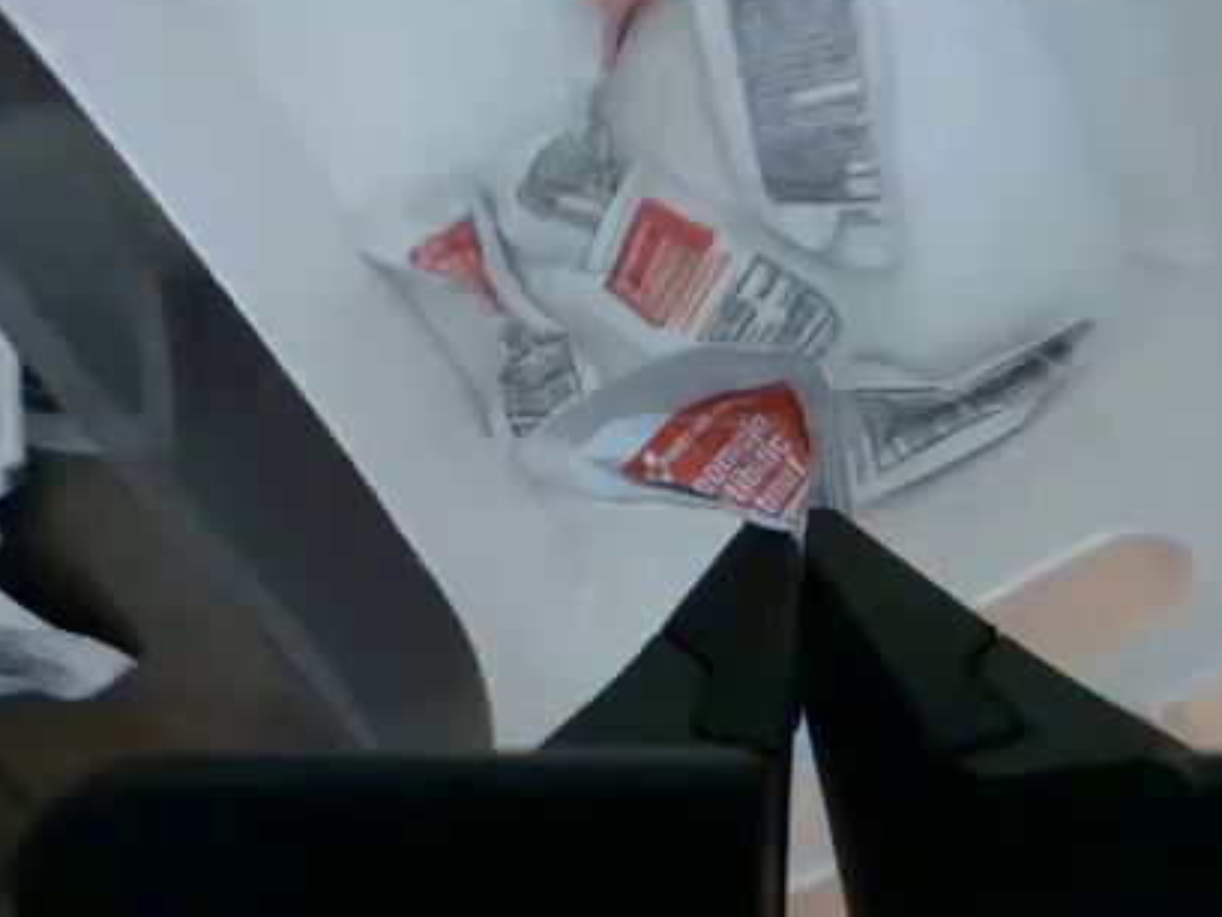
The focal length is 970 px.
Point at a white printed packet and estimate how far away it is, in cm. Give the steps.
Location: (432, 244)
Opposite edges: (411, 206), (554, 410)
Size in pixels = √((554 − 411)² + (410 − 206)²) = 249 px
True size ≈ 4.5 cm
Distance from the camera = focal length × true size / size in pixels = 970 × 4.5 / 249 = 17.5 cm
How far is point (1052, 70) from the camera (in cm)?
17.3
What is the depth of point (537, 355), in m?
0.181
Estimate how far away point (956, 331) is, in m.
0.186
